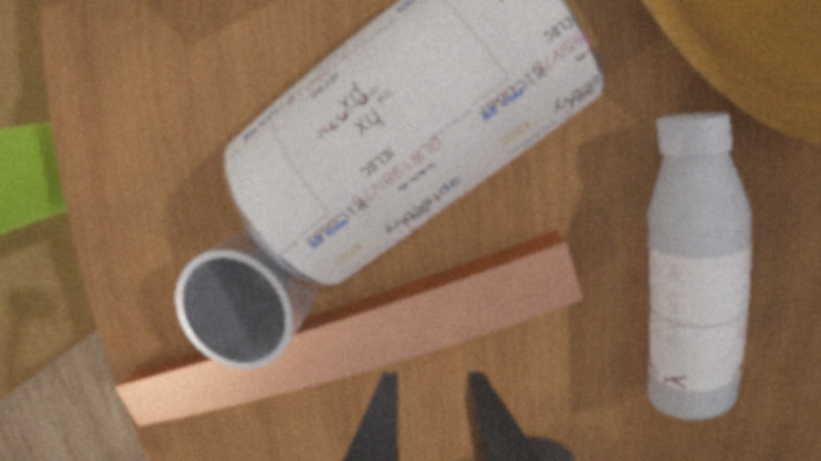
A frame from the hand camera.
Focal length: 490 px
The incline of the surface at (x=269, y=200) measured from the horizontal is 8°.
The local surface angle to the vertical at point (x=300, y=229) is 76°.
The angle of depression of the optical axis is 75°.
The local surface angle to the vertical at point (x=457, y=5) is 60°.
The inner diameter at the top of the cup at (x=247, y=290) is 42 mm.
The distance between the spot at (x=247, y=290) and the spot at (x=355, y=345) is 58 mm.
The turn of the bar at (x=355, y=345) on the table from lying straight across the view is 22°.
